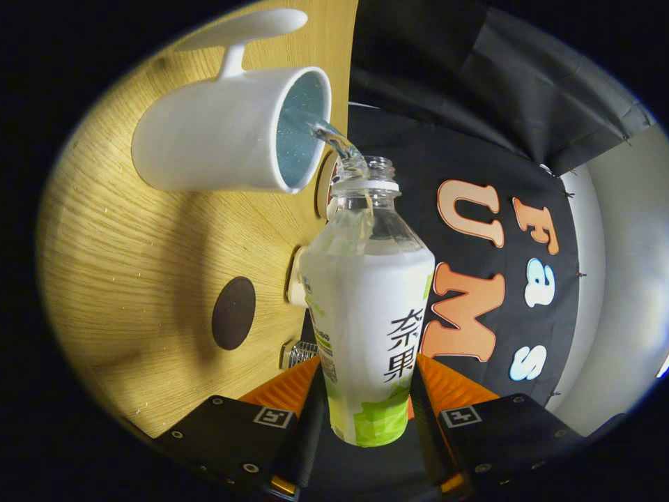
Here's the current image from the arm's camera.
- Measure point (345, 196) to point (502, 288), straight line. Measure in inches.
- 30.3 inches
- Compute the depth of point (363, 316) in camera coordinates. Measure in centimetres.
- 8.2 centimetres
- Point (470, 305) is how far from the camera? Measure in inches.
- 23.5 inches
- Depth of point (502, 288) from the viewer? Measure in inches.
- 23.8 inches
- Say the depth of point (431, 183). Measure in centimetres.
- 71.8 centimetres
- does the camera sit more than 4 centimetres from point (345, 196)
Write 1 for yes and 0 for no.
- 1
